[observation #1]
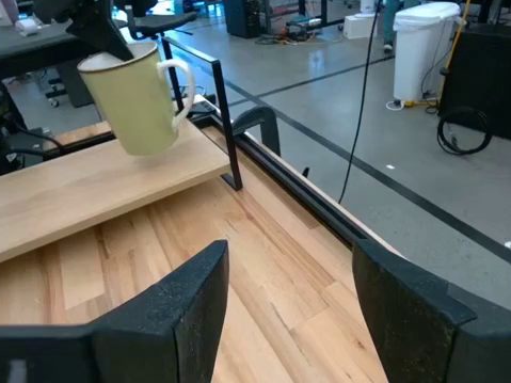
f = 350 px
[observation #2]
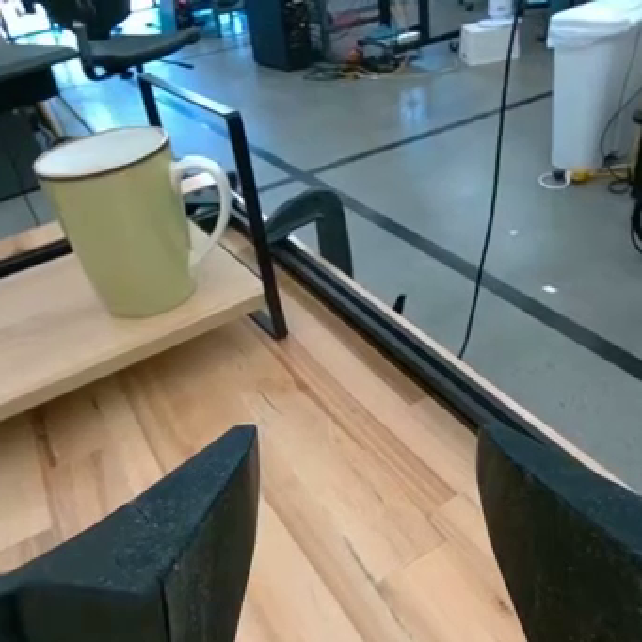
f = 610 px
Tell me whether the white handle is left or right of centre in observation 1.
left
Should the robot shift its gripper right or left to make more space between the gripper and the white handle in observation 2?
right
